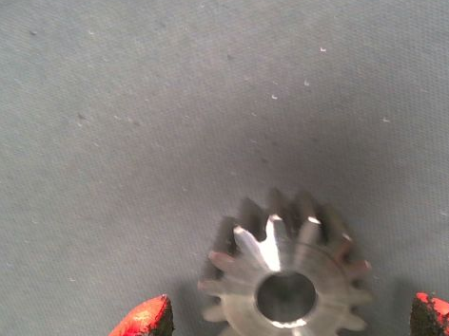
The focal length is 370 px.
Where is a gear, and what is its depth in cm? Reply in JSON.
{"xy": [288, 290], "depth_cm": 9.5}
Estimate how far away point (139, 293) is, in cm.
11.5
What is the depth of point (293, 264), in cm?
9.1
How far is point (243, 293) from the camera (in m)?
0.093
